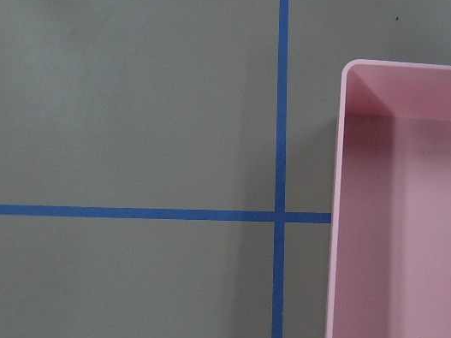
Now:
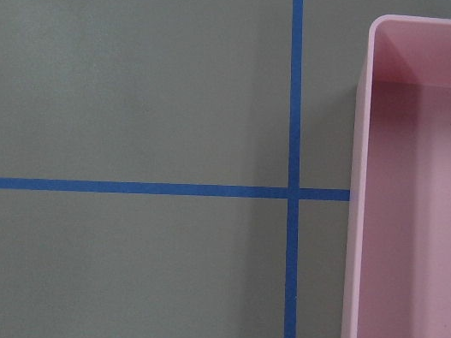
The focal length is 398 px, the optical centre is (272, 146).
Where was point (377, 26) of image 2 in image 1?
[349, 69]
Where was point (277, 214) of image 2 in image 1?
[265, 236]
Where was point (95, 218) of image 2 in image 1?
[96, 242]
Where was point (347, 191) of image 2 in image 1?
[329, 214]
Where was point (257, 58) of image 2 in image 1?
[246, 93]
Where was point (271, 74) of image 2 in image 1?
[259, 108]
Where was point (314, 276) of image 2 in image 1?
[299, 294]
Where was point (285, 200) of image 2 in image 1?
[272, 223]
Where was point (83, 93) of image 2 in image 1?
[86, 126]
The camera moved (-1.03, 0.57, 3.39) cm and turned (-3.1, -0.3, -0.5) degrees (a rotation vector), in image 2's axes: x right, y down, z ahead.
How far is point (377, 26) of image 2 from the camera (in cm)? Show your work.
Same point in image 1: (349, 69)
Lens distortion: small
Corrected for the turn = (349, 69) rotated by (3.1, 0.3, 0.5) degrees = (353, 47)
Disparity in x = 353 - 377 = -24 px
Pixels from centre = 353 - 272 = 81 px
Depth = (focal length * move right - pixels from centre * move ahead) / disparity = (398 * (-1.03) - 81 * 3.39) / (-24) = (-409.94 - 274.59) / (-24) = -684.53 / (-24) = 28.5 cm
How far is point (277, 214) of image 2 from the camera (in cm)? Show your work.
Same point in image 1: (265, 236)
Lens distortion: small
Corrected for the turn = (265, 236) rotated by (3.1, 0.3, 0.5) degrees = (266, 214)
Disparity in x = 266 - 277 = -11 px
Pixels from centre = 266 - 272 = -6 px
Depth = (focal length * move right - pixels from centre * move ahead) / disparity = (398 * (-1.03) - (-6) * 3.39) / (-11) = (-409.94 - (-20.34)) / (-11) = -389.6 / (-11) = 35.4 cm
